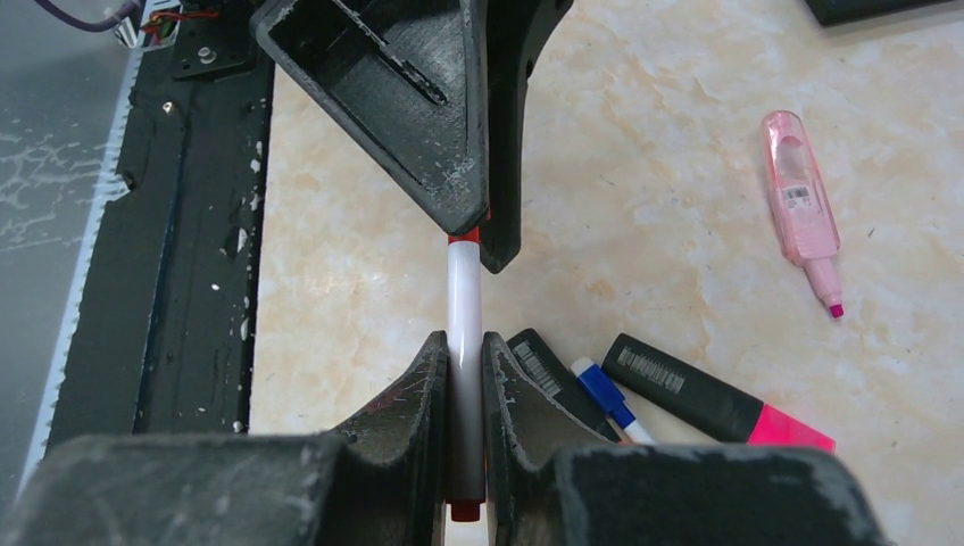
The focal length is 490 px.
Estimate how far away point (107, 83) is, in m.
0.410
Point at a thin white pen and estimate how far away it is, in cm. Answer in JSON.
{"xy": [464, 296], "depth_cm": 13.4}
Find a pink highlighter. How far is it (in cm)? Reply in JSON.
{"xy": [803, 211], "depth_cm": 26.6}
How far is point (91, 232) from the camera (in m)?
0.344
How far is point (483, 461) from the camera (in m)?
0.114
